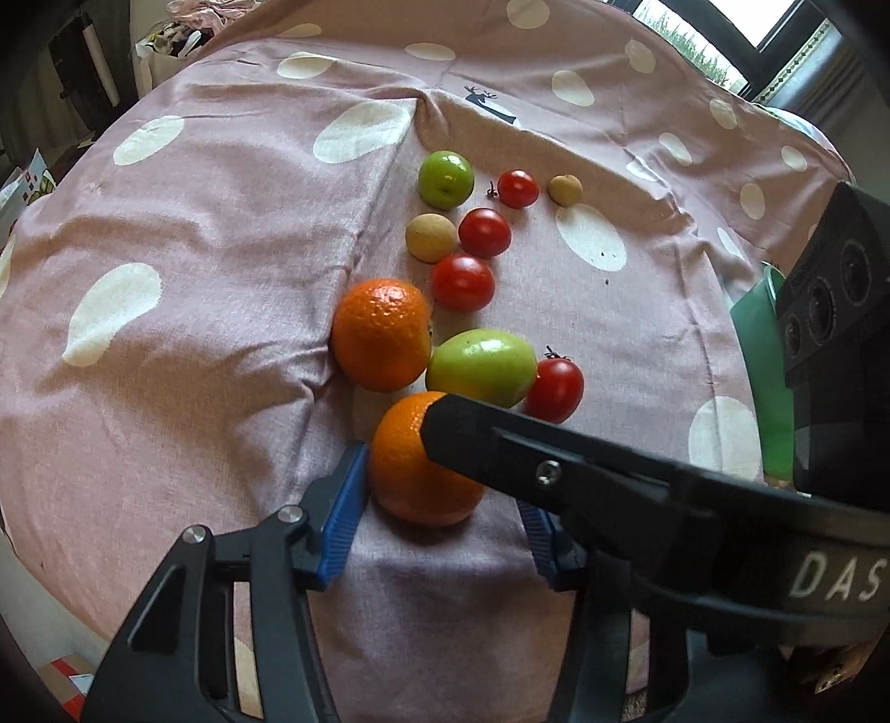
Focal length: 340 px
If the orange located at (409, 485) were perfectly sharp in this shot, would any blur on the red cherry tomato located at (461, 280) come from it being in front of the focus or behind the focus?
behind the focus

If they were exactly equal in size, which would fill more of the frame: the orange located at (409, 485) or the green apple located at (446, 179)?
the orange

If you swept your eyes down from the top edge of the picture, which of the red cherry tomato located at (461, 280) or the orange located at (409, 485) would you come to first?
the red cherry tomato

